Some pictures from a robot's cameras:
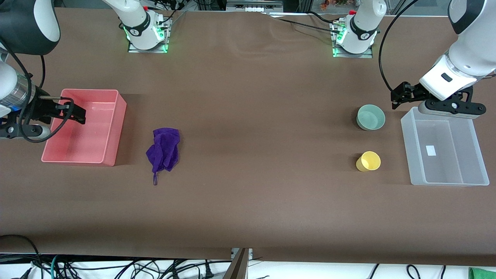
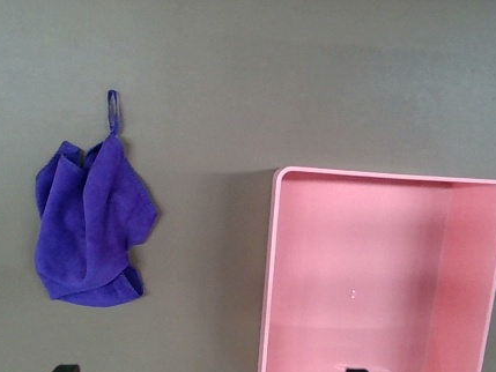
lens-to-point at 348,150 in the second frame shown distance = 21 inches
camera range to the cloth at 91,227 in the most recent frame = 19 inches
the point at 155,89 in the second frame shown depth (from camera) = 20 inches
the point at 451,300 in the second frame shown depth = 21 inches
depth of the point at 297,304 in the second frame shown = 22 inches
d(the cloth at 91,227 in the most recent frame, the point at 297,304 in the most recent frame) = 10 inches
